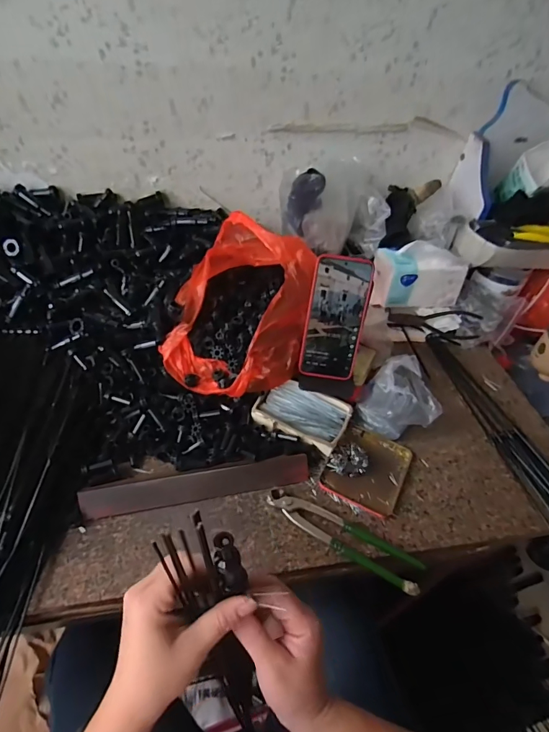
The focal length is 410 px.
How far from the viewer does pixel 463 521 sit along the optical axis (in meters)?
0.515

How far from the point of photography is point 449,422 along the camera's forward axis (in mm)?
640

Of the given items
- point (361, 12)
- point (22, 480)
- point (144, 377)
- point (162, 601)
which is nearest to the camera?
point (162, 601)

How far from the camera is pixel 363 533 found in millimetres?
481

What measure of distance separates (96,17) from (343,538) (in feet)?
2.544

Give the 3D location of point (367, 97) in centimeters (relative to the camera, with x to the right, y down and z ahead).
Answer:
(15.5, -44.7, 75.3)

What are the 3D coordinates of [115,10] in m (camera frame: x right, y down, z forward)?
(-0.222, -0.483, 0.612)

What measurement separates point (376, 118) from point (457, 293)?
0.340 metres

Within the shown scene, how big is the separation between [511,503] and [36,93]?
911mm

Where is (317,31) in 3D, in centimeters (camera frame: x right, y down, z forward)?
(6.2, -49.4, 67.6)

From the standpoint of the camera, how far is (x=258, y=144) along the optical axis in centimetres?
76.7

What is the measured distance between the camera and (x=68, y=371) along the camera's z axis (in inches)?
21.47

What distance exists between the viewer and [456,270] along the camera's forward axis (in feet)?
2.459

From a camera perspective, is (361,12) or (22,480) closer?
(22,480)

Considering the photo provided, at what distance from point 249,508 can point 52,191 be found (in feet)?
2.133

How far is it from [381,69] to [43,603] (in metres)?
0.901

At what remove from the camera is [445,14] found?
0.699 metres

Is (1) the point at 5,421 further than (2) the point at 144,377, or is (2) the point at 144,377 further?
(2) the point at 144,377

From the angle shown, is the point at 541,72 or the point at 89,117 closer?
the point at 89,117

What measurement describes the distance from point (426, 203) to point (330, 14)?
1.077ft

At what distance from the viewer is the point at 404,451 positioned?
1.916 feet

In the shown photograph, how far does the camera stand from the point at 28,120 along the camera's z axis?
674 mm

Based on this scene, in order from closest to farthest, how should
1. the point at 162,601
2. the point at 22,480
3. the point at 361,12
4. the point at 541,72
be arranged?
the point at 162,601 < the point at 22,480 < the point at 361,12 < the point at 541,72
